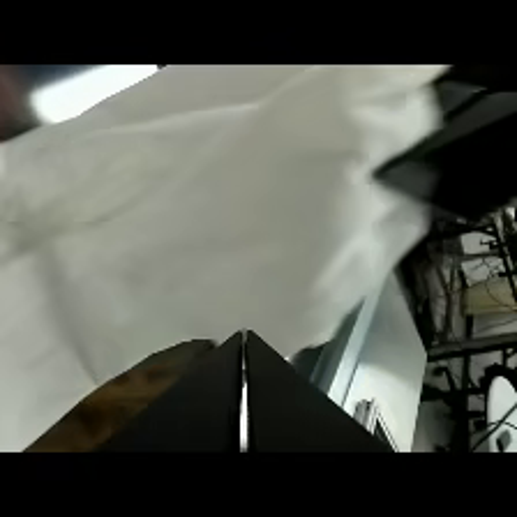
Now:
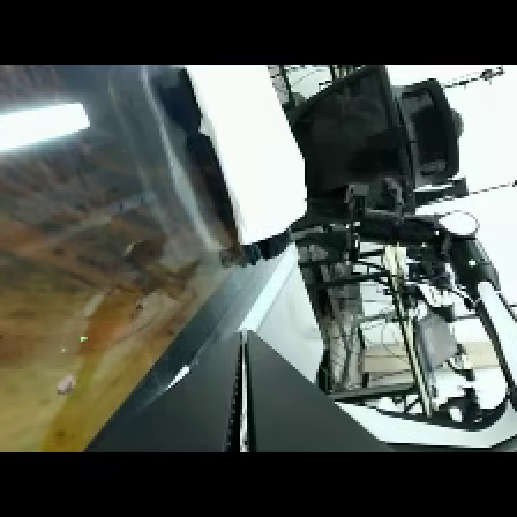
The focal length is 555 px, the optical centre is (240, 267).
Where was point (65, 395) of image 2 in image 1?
out of view
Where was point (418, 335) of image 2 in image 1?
out of view
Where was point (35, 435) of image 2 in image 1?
out of view
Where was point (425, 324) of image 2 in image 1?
out of view
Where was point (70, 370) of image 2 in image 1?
out of view
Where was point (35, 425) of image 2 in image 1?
out of view
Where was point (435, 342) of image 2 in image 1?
out of view
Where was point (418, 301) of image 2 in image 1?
out of view
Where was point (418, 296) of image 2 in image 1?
out of view
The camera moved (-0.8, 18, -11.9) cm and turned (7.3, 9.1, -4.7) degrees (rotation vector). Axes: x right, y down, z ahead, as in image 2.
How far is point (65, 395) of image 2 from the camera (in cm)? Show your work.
Match in image 1: out of view, so can't triangulate
Estimated depth ≈ 52.1 cm
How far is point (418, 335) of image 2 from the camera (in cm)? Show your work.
Match in image 1: out of view, so can't triangulate
Estimated depth ≈ 308.3 cm
